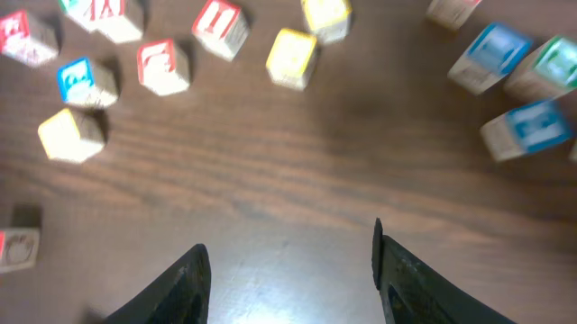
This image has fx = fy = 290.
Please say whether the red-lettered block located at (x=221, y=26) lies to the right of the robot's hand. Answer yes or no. no
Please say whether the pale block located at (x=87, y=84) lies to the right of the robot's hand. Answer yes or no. no
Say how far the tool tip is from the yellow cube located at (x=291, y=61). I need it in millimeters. around 165 millimeters
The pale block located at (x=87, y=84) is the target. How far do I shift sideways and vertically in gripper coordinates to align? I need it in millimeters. 166 millimeters to the left; 29 millimeters up
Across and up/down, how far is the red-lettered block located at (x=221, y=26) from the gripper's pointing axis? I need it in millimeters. 52 millimeters to the left; 72 millimeters up
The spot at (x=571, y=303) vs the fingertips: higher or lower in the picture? lower
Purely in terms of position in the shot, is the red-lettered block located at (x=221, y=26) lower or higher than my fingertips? higher
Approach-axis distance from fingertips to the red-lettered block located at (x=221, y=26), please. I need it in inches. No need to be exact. around 7 inches
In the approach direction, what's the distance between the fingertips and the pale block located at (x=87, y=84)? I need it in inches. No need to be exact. around 7 inches
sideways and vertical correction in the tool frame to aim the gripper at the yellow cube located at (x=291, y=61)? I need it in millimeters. 4 millimeters to the right; 48 millimeters up
